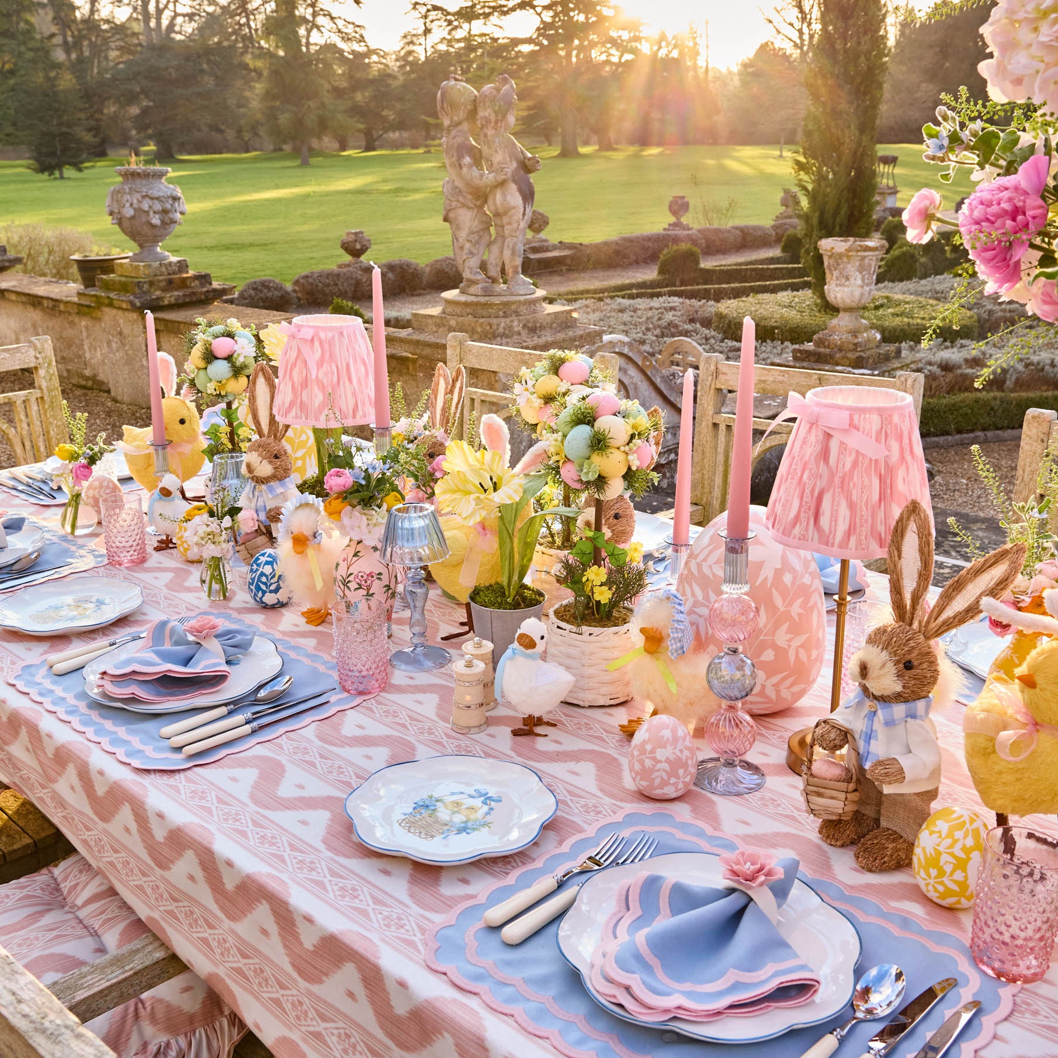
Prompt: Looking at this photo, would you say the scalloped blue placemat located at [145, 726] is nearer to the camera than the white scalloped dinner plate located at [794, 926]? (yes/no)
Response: No

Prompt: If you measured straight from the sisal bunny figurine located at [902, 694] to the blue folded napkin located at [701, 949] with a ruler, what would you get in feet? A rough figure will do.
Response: 1

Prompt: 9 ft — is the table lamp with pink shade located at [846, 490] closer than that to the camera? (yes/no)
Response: Yes

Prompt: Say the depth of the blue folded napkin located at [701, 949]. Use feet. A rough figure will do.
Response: 4

